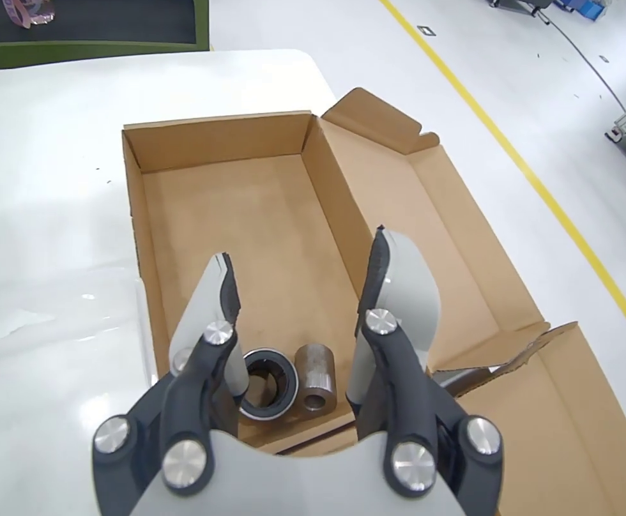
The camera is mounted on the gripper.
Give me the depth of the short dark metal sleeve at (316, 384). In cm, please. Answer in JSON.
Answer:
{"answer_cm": 24.6}
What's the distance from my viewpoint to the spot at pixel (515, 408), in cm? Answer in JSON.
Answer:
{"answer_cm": 29.4}
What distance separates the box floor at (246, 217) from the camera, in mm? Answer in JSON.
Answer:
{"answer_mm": 357}
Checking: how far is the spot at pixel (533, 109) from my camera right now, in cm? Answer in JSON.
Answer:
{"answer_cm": 187.5}
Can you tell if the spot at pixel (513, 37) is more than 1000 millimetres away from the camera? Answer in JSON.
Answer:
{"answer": true}
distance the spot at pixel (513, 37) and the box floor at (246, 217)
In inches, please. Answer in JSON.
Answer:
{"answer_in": 123.2}
